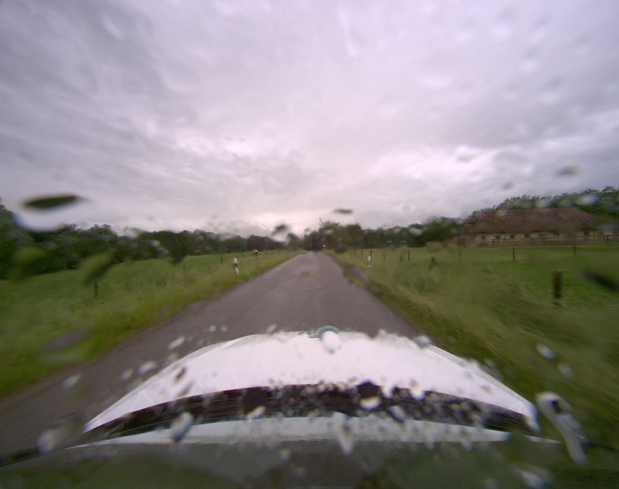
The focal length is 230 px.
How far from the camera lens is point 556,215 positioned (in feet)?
160

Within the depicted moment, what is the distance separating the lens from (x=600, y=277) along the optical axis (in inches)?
391

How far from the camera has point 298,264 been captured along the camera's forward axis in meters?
19.0

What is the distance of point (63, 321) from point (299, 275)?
834cm

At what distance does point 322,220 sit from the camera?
186 ft

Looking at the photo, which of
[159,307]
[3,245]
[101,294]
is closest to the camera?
[159,307]

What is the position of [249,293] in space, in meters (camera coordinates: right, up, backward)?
(-2.21, -1.69, -7.95)

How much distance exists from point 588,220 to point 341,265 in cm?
6191

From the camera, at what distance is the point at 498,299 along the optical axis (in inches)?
162

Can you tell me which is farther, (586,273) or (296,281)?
(586,273)

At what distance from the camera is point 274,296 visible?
703 centimetres

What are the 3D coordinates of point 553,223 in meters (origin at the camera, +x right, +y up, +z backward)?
(49.10, 3.98, -47.35)

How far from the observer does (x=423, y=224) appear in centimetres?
6934

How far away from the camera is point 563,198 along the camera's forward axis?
59.6m

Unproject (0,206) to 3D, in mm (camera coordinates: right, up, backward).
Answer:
(-43975, 5096, -32519)

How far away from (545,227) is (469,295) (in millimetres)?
60054

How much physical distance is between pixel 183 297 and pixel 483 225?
185ft

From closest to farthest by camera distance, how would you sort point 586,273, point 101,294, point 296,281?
point 101,294, point 296,281, point 586,273

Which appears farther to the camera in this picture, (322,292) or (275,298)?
(322,292)

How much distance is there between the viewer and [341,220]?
54.5 metres

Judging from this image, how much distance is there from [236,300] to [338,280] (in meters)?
4.54

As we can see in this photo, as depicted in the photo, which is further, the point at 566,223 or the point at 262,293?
the point at 566,223

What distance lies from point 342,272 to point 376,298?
19.2ft
